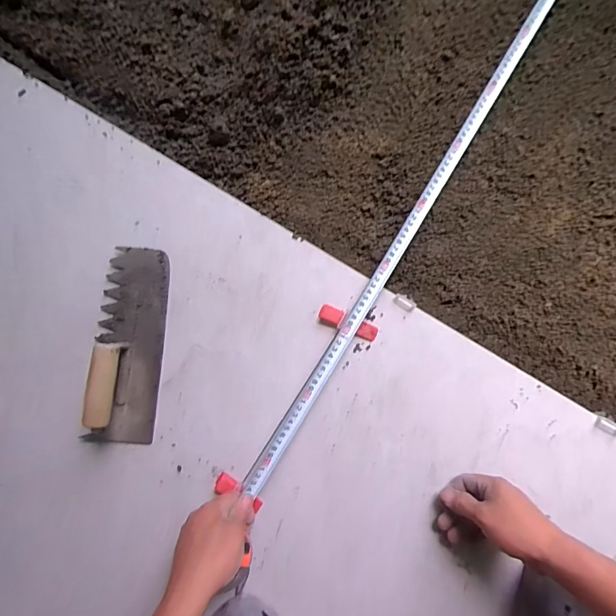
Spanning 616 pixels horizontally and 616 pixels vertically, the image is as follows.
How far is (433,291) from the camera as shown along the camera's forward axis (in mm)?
563

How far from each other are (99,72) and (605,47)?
2.533ft

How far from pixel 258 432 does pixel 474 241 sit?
402 millimetres

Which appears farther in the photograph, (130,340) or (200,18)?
(200,18)

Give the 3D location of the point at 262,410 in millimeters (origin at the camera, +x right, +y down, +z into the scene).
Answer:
(-64, 143, 562)

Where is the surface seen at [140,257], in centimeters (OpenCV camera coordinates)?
(-24.6, -7.4, 59.0)

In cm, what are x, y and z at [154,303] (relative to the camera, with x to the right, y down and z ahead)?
(-22.2, -0.6, 57.8)

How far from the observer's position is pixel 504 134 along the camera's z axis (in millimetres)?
578

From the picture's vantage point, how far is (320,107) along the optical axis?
1.973 ft

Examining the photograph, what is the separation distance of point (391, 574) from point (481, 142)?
59.8 cm

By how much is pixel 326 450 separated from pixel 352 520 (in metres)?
0.095

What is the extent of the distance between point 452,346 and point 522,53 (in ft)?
1.416

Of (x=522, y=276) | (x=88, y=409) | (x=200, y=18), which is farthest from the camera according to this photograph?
(x=200, y=18)

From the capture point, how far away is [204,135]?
24.50 inches

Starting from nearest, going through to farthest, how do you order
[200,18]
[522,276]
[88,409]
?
[88,409] < [522,276] < [200,18]

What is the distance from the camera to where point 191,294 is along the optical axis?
58.8cm

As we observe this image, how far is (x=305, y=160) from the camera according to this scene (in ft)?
1.971

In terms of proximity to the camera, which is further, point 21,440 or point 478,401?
point 21,440

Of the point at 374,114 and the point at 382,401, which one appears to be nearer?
the point at 382,401

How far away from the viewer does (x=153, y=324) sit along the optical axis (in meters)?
0.577

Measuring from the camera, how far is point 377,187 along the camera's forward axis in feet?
1.934

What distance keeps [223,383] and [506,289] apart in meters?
0.417

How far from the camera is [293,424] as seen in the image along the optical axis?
518mm
